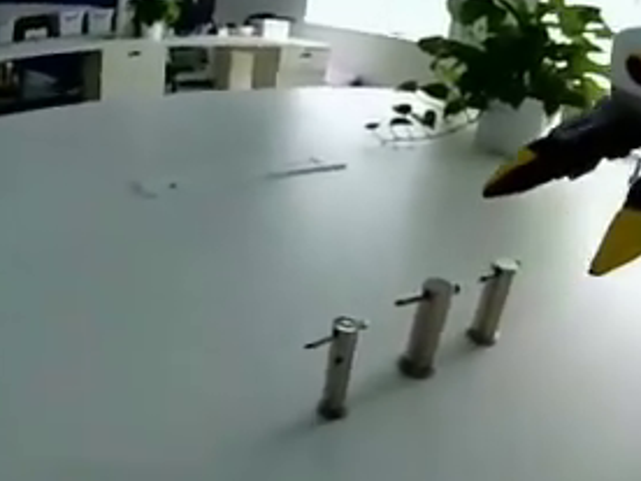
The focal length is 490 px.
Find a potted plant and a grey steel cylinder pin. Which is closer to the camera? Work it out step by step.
Potted plant: pixel (519, 61), depth ≈ 83.3 cm
Grey steel cylinder pin: pixel (498, 282), depth ≈ 35.2 cm
Depths: 35.2 < 83.3
Closer: grey steel cylinder pin
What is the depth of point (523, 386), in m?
0.331
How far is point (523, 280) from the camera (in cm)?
47.3
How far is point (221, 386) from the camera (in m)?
0.281
